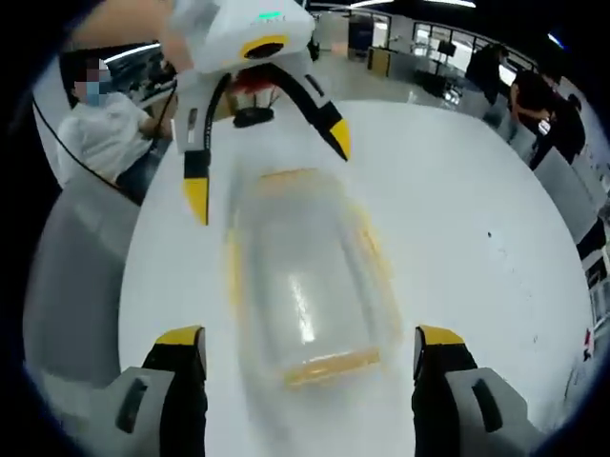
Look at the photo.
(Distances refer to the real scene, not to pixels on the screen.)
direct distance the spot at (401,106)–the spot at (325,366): 70.1 cm
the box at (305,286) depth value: 21.2 cm
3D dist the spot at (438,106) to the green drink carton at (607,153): Not in this picture
